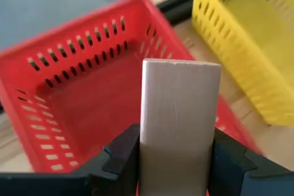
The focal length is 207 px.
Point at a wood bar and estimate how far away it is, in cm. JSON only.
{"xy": [179, 128], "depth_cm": 8.1}
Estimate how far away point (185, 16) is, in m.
0.205
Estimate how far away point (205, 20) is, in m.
0.181
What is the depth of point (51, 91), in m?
0.171
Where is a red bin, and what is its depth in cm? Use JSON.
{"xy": [67, 102], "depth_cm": 17.3}
